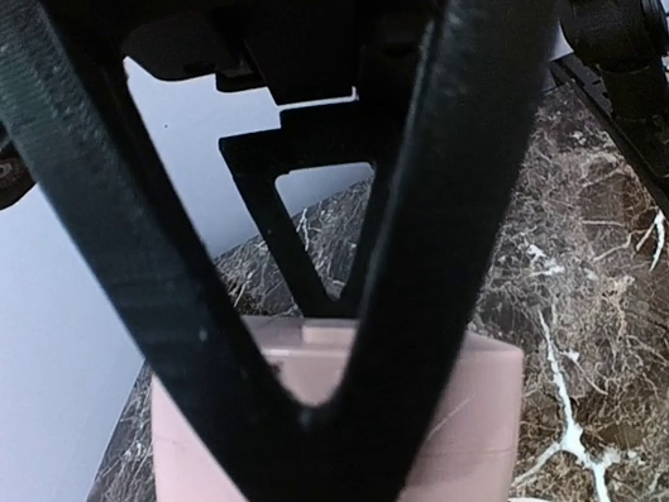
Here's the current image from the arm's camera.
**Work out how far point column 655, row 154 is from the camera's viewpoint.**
11.4 in

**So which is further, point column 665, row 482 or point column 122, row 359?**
point column 122, row 359

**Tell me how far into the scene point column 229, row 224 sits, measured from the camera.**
31.1 in

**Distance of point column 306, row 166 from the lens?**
5.6 in

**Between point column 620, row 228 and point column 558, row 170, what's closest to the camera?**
point column 620, row 228

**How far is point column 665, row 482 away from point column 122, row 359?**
28.1 in

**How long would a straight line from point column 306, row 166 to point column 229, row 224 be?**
26.5 in

